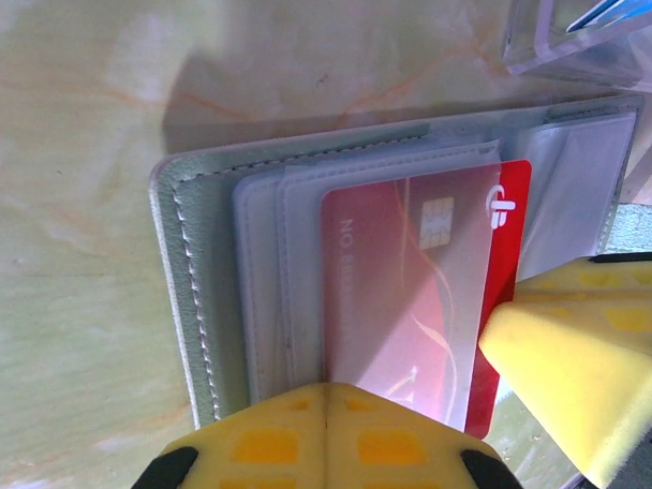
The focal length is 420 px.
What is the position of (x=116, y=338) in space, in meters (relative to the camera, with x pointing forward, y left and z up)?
(0.070, 0.035, -0.016)

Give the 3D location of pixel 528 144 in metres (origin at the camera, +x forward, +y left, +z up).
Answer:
(0.110, -0.053, 0.026)

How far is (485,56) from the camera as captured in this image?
9.7cm

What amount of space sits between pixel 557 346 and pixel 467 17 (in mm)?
75

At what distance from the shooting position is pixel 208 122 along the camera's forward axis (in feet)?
0.22

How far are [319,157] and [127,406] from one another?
0.06m

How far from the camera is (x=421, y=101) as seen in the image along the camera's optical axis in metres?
0.09

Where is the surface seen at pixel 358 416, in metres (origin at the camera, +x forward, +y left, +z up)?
(0.074, -0.006, -0.030)

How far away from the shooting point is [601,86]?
13.1 cm

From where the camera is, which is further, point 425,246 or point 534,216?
point 534,216

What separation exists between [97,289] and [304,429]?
41 mm

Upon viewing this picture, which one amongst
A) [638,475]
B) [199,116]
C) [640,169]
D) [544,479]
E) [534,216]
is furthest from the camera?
[544,479]

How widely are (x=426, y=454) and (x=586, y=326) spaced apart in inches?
2.06

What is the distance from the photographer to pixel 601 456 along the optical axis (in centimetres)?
8.8

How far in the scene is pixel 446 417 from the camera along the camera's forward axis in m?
0.12

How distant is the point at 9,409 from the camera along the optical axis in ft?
0.21

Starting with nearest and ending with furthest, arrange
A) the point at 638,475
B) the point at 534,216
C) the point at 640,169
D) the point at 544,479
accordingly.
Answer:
1. the point at 638,475
2. the point at 534,216
3. the point at 640,169
4. the point at 544,479

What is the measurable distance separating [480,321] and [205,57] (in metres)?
0.09

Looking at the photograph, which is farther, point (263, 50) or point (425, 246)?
point (425, 246)

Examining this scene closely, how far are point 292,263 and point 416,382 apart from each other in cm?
5.2

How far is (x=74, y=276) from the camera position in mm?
63

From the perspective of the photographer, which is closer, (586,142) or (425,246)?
(425,246)

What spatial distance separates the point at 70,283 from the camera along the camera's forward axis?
0.06 meters
